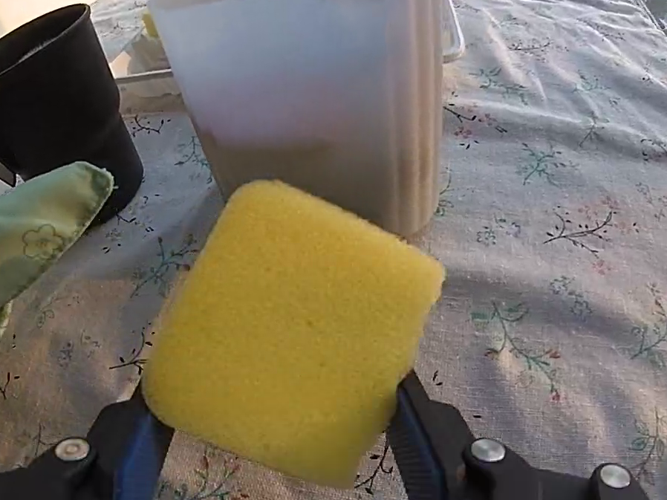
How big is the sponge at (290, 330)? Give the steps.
Real size: about 6.4 cm
Edge pixels: (236, 455), (343, 210)
Size in the image = sqrt((343 - 236)^2 + (455 - 210)^2) = 267 px
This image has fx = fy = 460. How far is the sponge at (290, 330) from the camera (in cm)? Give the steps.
Distance from the camera = focal length * real size / size in the image = 460 * 6.4 / 267 = 11.0 cm
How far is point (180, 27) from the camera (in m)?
0.139
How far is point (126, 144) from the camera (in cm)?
25.5
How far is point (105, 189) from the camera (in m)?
0.150
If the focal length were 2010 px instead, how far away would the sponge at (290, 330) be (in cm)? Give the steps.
Distance from the camera = focal length * real size / size in the image = 2010 * 6.4 / 267 = 48.2 cm
